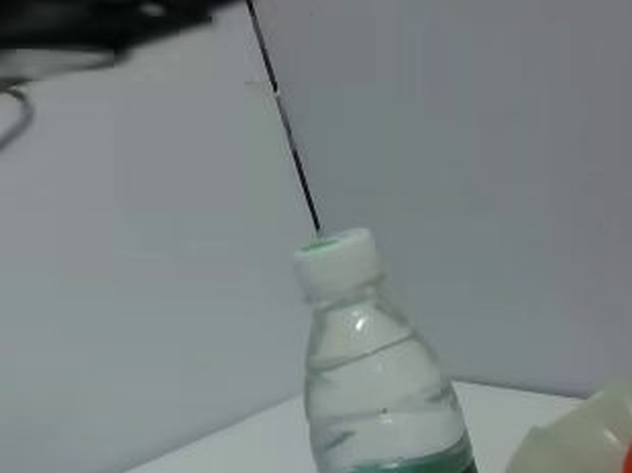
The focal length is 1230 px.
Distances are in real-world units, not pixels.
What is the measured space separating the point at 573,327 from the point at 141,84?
35.2cm

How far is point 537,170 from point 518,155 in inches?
0.63

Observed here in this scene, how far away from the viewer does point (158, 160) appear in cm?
89.3

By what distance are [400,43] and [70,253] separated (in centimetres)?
27.0

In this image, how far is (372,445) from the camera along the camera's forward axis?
448 mm

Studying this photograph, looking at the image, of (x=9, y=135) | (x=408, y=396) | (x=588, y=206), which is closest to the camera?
(x=408, y=396)

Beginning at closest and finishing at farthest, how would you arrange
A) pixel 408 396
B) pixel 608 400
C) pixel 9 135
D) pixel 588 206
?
pixel 408 396 → pixel 608 400 → pixel 588 206 → pixel 9 135

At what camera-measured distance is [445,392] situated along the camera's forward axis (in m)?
0.460

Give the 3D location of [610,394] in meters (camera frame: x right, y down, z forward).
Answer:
(0.138, 0.075, 0.586)

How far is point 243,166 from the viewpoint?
92.8 cm

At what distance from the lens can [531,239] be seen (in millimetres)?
751

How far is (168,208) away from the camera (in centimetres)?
89.7

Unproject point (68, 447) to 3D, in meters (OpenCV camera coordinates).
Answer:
(-0.175, 0.149, 0.858)

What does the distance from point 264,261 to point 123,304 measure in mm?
118

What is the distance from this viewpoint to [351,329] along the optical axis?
45.3 cm

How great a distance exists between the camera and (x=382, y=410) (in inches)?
17.62

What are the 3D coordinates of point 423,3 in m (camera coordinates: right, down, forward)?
(0.064, -0.141, 0.762)

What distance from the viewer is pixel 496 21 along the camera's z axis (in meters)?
0.713

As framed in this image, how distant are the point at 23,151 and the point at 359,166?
9.23 inches

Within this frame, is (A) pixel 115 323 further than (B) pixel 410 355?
Yes

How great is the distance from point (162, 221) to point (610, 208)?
34.2cm

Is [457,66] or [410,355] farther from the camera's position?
[457,66]
